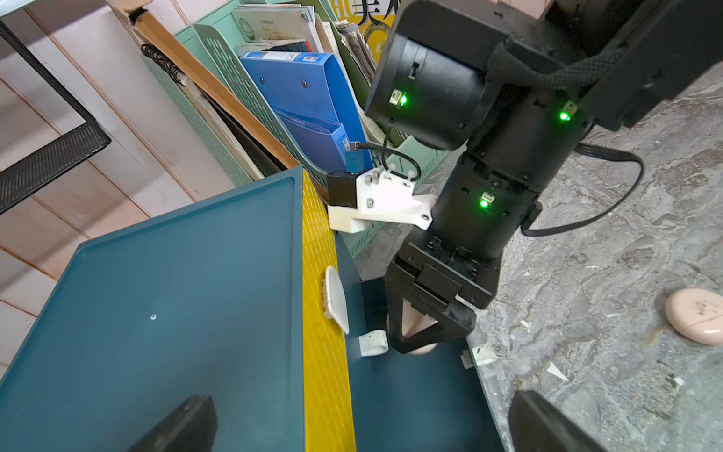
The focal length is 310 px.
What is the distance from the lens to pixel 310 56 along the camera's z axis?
1.143 feet

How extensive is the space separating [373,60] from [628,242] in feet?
1.18

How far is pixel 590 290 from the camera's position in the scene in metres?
0.33

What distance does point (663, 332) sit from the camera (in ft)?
0.96

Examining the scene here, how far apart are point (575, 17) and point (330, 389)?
208 millimetres

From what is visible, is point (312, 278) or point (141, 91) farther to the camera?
point (141, 91)

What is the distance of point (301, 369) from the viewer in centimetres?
13.9

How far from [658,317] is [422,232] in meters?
0.27

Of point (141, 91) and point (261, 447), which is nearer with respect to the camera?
point (261, 447)

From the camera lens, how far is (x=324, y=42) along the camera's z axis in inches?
14.45

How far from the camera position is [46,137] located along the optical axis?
1.254 feet

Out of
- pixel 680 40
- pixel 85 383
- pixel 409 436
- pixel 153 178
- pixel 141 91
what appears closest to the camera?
pixel 680 40

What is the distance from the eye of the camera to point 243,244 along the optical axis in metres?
0.20

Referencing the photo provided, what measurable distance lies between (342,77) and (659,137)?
0.43 meters

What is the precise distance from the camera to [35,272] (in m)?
0.42

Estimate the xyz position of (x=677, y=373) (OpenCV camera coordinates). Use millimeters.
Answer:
(277, 120, 274)

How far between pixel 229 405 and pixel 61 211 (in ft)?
1.47

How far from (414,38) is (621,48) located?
8.2 cm

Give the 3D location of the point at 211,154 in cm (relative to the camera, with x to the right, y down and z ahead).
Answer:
(-24.7, -11.1, 51.6)

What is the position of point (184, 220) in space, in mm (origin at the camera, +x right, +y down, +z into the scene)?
(-133, -4, 236)

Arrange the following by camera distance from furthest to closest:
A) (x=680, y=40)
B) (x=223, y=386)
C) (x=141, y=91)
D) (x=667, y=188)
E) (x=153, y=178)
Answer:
(x=153, y=178), (x=141, y=91), (x=667, y=188), (x=223, y=386), (x=680, y=40)

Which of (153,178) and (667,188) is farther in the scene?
(153,178)

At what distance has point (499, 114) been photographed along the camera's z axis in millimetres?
164
